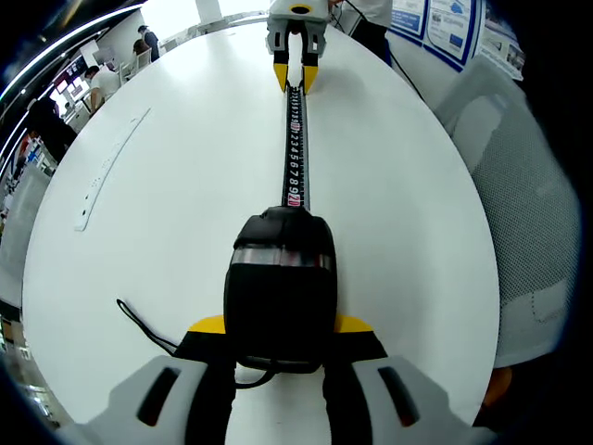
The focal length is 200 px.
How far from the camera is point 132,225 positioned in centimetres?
17.9

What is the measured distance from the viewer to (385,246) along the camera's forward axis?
0.156 m

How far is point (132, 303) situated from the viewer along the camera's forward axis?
0.143 metres

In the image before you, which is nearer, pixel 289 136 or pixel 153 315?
pixel 153 315

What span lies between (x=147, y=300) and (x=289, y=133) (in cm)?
23.8

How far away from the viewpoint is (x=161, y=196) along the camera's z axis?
19.2 cm

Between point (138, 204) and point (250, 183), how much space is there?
0.494 ft

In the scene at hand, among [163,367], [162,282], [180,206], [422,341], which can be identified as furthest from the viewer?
[180,206]

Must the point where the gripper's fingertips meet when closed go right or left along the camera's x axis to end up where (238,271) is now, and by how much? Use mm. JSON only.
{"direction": "left", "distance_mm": 24}

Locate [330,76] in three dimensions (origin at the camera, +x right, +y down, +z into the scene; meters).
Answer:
(0.079, -0.293, 0.292)

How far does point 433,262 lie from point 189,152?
0.996ft

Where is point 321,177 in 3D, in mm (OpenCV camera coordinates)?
(31, -50, 188)

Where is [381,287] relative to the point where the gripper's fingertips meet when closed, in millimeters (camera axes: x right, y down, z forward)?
(71, -10, 27)

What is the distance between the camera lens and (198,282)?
0.498ft

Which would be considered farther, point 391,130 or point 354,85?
point 354,85

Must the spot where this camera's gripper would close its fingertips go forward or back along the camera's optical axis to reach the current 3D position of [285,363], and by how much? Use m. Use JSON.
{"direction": "back", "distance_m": 0.038}

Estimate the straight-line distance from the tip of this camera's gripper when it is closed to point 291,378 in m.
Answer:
0.057

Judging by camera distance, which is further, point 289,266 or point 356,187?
point 356,187

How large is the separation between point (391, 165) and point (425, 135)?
11.2 centimetres

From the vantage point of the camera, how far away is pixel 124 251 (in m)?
0.166

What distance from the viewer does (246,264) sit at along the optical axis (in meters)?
0.076

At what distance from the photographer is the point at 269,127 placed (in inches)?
8.83

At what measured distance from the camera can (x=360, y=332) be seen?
8.2cm

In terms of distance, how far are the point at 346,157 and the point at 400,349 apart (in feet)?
0.645

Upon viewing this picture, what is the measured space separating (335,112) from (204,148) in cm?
18.3

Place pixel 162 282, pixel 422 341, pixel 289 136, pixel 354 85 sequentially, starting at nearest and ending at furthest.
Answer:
pixel 422 341 < pixel 162 282 < pixel 289 136 < pixel 354 85

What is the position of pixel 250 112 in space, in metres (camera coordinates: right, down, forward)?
(-0.056, -0.165, 0.243)
